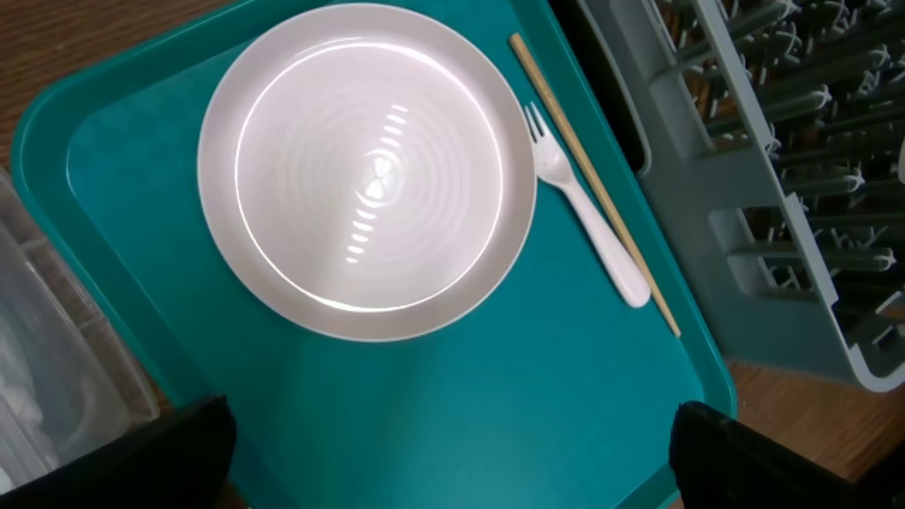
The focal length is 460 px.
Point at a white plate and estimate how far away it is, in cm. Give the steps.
Position in the image: (365, 164)
Edge pixels: (198, 172), (533, 172)
Span in the image = 533 - 198 = 335 px
Physical span ≈ 18.4 cm
Distance = focal length × physical span / span in the image = 460 × 18.4 / 335 = 25.3 cm
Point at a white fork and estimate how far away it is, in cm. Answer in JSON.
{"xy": [552, 161], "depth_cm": 29.8}
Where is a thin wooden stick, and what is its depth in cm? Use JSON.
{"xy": [523, 51], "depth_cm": 29.1}
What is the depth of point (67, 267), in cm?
22.8
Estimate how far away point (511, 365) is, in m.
0.302
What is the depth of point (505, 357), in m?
0.301
